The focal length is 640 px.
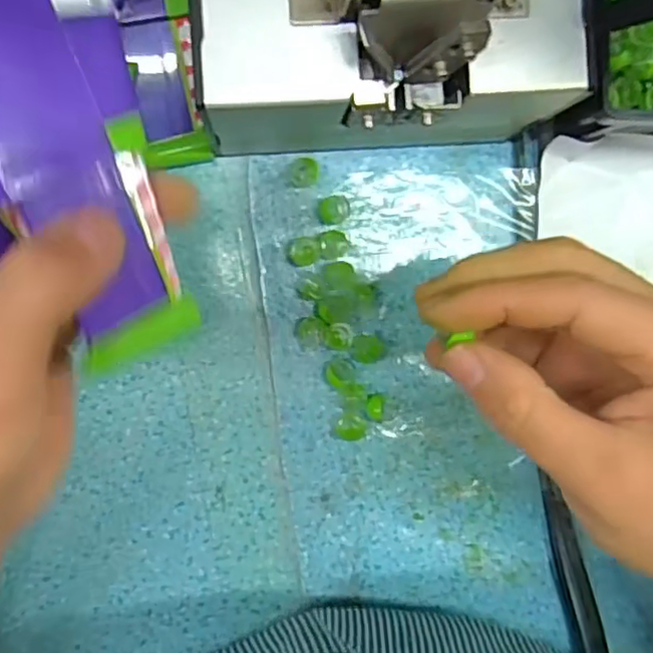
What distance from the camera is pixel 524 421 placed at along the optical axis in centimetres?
18.9

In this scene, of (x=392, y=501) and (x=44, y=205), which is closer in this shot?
(x=44, y=205)

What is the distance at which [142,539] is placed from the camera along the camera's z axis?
0.914ft

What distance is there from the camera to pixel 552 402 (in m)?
0.188

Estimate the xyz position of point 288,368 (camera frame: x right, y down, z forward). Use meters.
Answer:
(-0.017, 0.018, 0.276)

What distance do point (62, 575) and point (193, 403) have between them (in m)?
0.093

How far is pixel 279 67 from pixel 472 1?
0.059 meters

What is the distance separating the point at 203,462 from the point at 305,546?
0.058 m

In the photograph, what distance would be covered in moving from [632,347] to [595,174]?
12.4 centimetres

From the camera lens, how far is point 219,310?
27.3 cm

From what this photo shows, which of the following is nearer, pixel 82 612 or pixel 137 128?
pixel 137 128

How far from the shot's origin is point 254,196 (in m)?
0.270

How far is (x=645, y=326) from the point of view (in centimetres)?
17.6

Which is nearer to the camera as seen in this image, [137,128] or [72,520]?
[137,128]

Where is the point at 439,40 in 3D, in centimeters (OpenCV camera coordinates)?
(3.4, -8.5, 18.7)

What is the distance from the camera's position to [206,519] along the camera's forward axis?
0.281m

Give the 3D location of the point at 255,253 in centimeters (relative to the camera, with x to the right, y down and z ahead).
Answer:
(-3.1, -3.2, 27.2)

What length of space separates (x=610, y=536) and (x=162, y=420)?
6.94 inches

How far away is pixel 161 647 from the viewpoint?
0.284 meters

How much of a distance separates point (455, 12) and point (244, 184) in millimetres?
120

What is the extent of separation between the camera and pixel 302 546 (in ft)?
0.927
